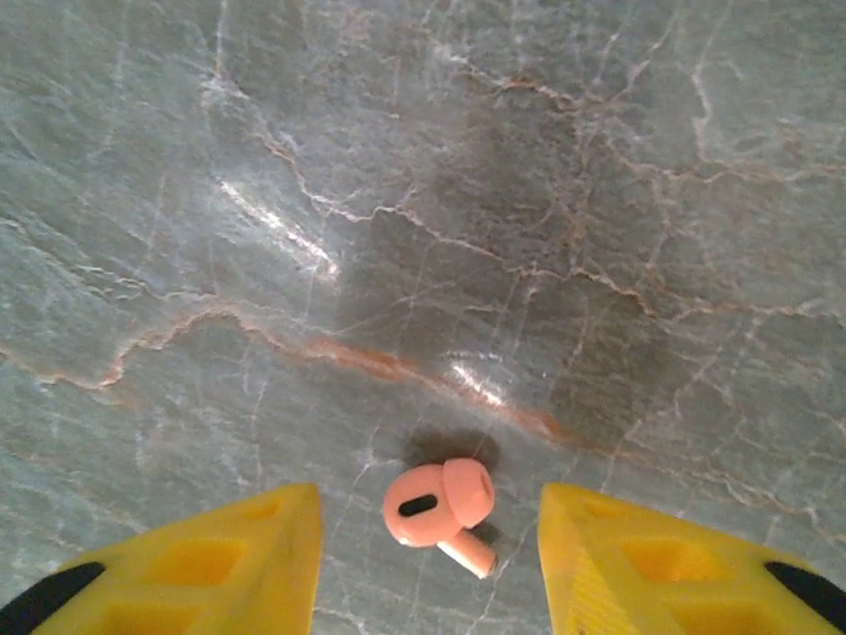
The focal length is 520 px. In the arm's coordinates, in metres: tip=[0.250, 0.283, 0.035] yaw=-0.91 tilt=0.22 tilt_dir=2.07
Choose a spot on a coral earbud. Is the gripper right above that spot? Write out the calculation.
Coral earbud: at (435, 512)
Going straight down, the gripper lands at: (443, 462)
Offset right in the image ≈ -0.001 m
Offset up in the image ≈ -0.009 m
Image right, in the arm's axes = (cos(yaw), sin(yaw)) = (cos(-0.91), sin(-0.91)) = (0.614, -0.790)
Image up, in the arm's axes = (-sin(yaw), cos(yaw)) = (0.790, 0.614)
Move = offset right · image right + offset up · image up = -0.001 · (0.614, -0.790) + (-0.009) · (0.790, 0.614) = (-0.008, -0.005) m
Goal = tip + move = (0.250, 0.283) + (-0.008, -0.005) = (0.242, 0.278) m
Distance to move = √((-0.008)² + (-0.005)²) = 0.009 m
Lined up (within 0.02 m)? 0.009 < 0.02, so yes
